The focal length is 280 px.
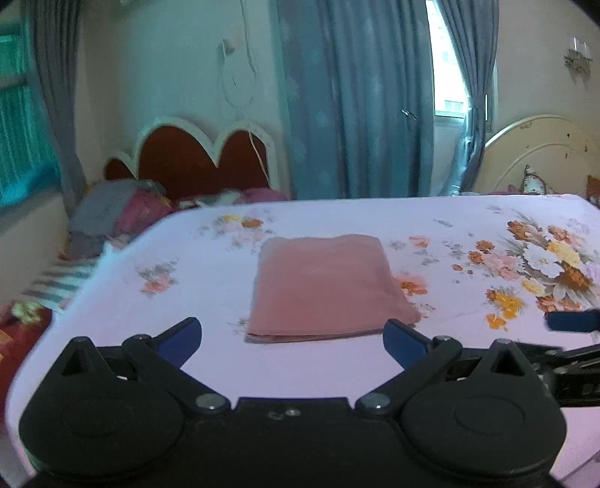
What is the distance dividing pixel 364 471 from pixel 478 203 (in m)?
0.92

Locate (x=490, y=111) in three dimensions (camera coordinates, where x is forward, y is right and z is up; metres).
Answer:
(1.300, 1.262, 0.918)

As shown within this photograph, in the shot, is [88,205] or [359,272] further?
[88,205]

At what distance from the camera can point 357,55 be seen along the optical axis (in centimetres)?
121.9

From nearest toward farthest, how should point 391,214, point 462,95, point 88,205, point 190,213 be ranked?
point 391,214 < point 190,213 < point 462,95 < point 88,205

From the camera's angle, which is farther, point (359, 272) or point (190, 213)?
point (190, 213)

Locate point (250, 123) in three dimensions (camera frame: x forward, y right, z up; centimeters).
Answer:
(151.9, -26.4, 76.8)

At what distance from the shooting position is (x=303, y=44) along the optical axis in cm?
121.6

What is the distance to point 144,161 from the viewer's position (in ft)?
5.46

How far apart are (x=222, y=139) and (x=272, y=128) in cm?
31.1

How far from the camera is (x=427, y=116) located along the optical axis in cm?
128.5

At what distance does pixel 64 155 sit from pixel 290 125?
1654mm

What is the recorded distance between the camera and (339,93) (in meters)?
1.35

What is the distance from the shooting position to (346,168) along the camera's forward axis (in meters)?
1.56

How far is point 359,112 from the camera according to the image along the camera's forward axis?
1.39m

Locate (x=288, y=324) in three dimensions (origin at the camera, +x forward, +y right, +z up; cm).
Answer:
(39.3, -0.9, -10.2)

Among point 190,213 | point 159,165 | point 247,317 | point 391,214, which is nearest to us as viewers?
point 247,317

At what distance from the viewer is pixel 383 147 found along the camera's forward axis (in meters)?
1.46

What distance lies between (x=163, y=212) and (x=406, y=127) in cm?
148.9

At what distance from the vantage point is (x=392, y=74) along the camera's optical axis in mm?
1234

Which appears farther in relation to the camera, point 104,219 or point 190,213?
point 104,219

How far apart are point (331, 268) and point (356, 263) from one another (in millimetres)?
47

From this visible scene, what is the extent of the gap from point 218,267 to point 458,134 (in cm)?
164.0
